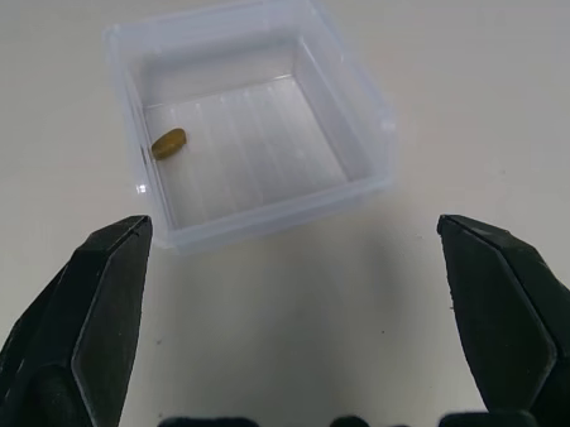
Which one is closer to the lens, the point at (104, 387) or the point at (252, 217), in this image?

Looks like the point at (104, 387).

Which one is closer to the lens, the point at (393, 222) or the point at (551, 279), in this image?

Looks like the point at (551, 279).

Which one is closer to the lens, the point at (53, 76) or the point at (76, 374), in this image?

Looks like the point at (76, 374).

the depth at the point at (539, 152)? Measure in centimeters.

Close to 24 cm.

Estimate the distance that separates the point at (104, 387) and the point at (393, 222). Measure in centimeters.

About 15 cm apart.

